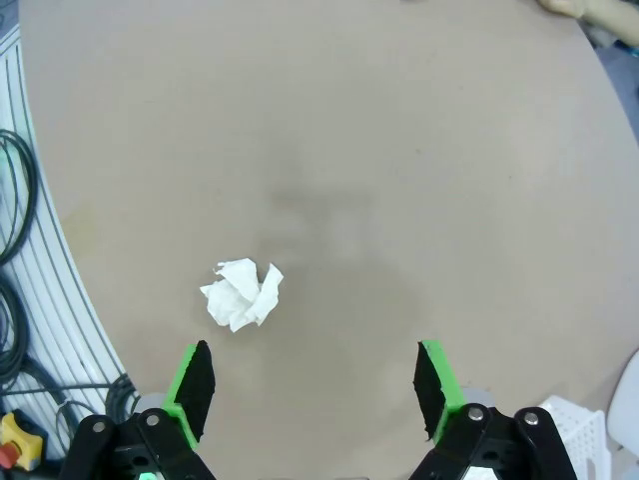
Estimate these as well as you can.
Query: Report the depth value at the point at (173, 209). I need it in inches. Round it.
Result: 11 inches.
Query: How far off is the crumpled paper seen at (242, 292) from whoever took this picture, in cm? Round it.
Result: 26 centimetres.
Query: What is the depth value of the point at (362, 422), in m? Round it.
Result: 0.30 metres.
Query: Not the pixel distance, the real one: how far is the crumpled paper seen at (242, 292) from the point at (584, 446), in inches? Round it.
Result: 15 inches.
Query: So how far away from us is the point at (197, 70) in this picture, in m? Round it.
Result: 0.28 metres.
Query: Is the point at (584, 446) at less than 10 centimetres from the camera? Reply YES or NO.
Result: NO.
